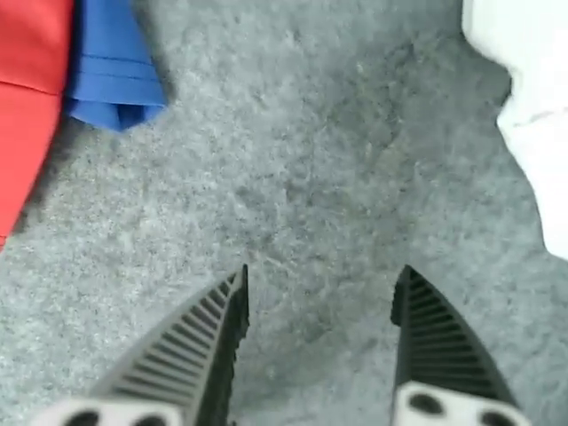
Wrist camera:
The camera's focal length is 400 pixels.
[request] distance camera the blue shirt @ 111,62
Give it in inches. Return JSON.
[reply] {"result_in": 6.6}
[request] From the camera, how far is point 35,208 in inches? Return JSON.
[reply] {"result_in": 8.3}
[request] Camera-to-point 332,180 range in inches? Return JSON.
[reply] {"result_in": 8.6}
